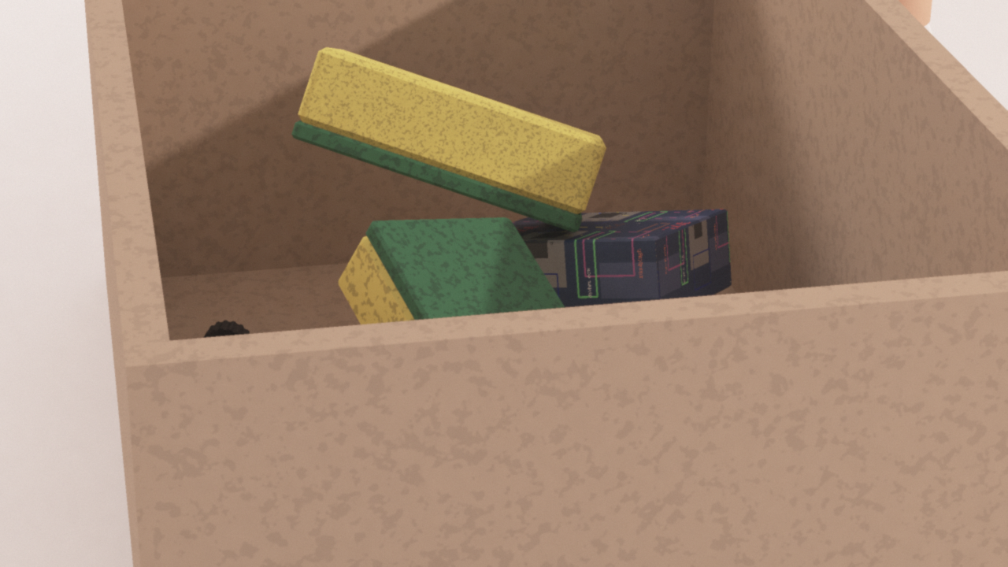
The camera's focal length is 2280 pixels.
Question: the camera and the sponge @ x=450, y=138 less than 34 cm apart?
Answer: No.

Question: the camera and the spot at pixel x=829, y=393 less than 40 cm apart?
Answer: No.

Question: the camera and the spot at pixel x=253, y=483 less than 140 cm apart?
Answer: Yes.

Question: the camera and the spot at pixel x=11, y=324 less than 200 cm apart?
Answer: Yes.

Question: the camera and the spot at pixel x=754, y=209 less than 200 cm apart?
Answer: Yes.

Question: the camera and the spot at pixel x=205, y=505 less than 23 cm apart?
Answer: No.

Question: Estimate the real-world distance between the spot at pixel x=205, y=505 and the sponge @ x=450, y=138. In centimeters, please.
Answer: 23.6 cm.

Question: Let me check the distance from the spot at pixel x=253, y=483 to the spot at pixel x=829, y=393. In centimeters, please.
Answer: 14.4 cm.

